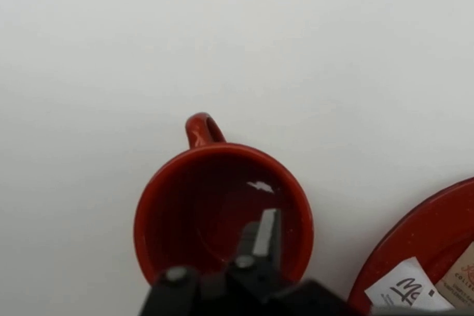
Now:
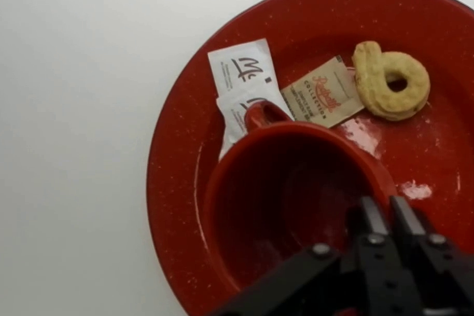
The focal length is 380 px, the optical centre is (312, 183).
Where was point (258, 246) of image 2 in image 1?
out of view
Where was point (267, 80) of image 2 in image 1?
[431, 293]
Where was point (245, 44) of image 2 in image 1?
[397, 268]
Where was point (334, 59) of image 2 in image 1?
[473, 244]
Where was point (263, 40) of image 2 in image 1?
[413, 258]
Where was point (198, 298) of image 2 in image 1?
out of view
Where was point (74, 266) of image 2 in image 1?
out of view
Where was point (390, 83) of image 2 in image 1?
out of view
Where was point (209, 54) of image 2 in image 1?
[367, 291]
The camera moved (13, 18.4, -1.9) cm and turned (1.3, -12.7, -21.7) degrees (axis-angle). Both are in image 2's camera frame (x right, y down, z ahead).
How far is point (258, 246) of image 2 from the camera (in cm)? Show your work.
In image 1: out of view, so can't triangulate
Depth ≈ 23.4 cm
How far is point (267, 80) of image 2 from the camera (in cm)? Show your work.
In image 1: (431, 293)
Lens distortion: small
Corrected for the turn = (431, 293) rotated by (-1.3, 12.7, 21.7) degrees = (473, 369)
Disparity in y = 369 − 80 = 289 px
Pixels from centre = 369 − 183 = 186 px
Depth = (focal length × move down − pixels from centre × move ahead) / disparity = (380 × 18.4 − 186 × (-1.9)) / 289 = (6992 − (-353.4)) / 289 = 7345.4 / 289 = 25.4 cm
